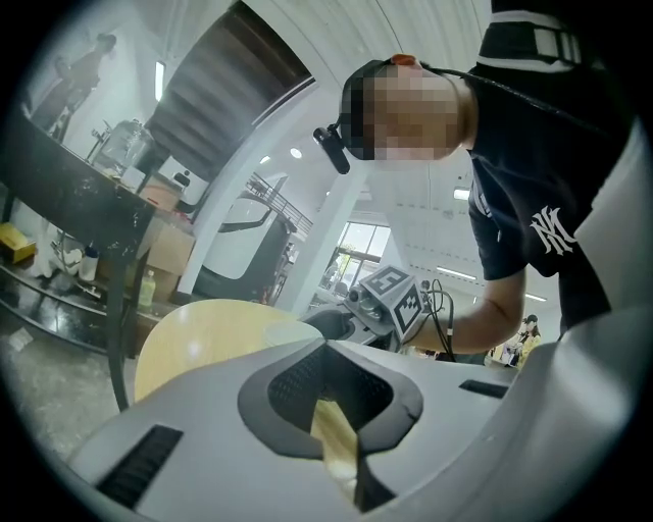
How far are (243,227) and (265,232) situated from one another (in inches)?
8.62

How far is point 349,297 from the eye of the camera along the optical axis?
0.779ft

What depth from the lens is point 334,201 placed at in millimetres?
1499

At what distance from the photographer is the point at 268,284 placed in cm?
151.5

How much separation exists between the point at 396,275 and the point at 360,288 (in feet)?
0.184

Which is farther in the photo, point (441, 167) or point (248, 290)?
point (441, 167)

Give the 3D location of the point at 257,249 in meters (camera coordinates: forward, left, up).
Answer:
(1.366, 0.648, 0.112)

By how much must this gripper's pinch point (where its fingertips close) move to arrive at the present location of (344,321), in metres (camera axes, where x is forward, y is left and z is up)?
(0.120, -0.019, -0.041)

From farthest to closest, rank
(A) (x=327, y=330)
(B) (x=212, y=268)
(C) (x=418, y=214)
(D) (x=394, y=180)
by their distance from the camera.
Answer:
(C) (x=418, y=214) > (D) (x=394, y=180) > (B) (x=212, y=268) > (A) (x=327, y=330)

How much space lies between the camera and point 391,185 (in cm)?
240.8

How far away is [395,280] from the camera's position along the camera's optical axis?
20.4cm

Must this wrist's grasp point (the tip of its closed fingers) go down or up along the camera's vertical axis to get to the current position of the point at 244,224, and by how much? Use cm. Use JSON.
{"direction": "up", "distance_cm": 37.4}

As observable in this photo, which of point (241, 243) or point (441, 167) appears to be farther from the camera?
point (441, 167)

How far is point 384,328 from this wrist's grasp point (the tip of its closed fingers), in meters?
0.103

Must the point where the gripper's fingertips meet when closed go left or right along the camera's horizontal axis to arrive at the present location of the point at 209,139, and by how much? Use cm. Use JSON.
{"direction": "left", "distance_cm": 160.5}

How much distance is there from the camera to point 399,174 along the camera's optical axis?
212.0 cm

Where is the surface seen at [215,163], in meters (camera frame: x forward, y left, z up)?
(1.784, 1.662, 1.464)

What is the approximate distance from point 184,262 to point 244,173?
70.6cm

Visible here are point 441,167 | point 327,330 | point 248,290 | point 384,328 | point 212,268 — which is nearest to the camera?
point 384,328

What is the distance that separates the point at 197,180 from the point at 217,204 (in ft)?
2.446

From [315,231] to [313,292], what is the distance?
0.580m

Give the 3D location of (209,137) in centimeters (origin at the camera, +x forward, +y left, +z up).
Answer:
(143.9, 158.4, 168.2)

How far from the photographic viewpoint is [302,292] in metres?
1.324

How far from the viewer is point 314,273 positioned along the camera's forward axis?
139.2cm

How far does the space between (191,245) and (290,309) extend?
2.951ft

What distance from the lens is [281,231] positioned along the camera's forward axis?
1.515 m
